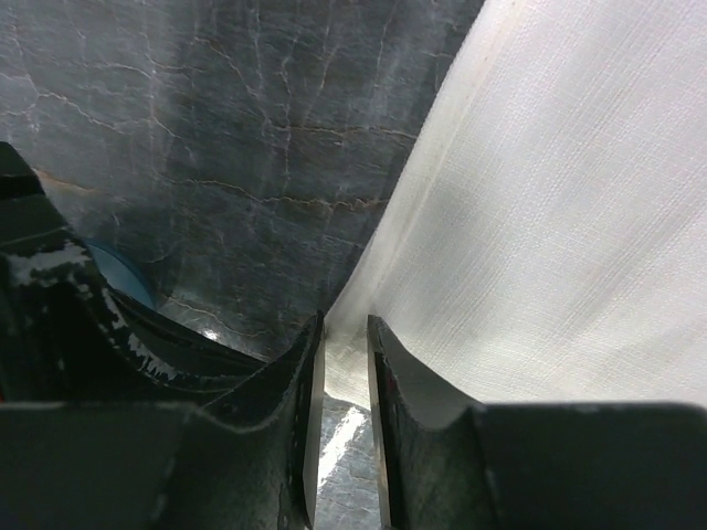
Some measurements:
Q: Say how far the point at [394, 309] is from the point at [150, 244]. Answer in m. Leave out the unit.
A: 0.091
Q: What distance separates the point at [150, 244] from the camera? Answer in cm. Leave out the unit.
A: 15.7
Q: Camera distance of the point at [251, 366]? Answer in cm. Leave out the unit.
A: 13.2
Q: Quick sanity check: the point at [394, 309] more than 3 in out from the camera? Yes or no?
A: Yes
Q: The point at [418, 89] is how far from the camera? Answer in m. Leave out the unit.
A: 0.124
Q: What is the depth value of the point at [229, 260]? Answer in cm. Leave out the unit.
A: 15.4
